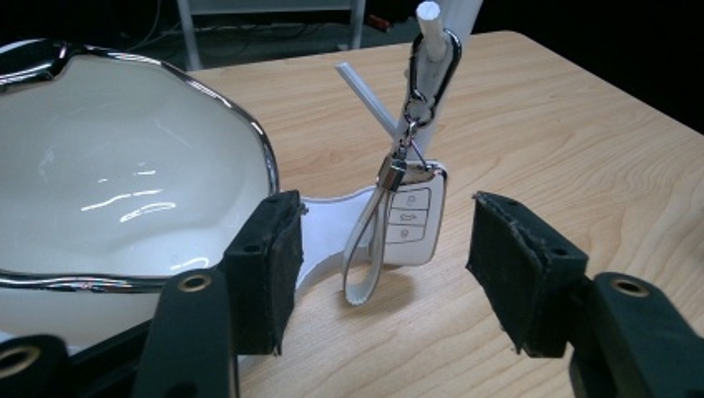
What's the grasp width for the car key fob @ (417,206)? (Unit: mm) Roughly is fine. Digits only.
31
From where this photo was taken, how far away is the car key fob @ (417,206)? (Unit: mm) Roughly is fine. Digits only.
201
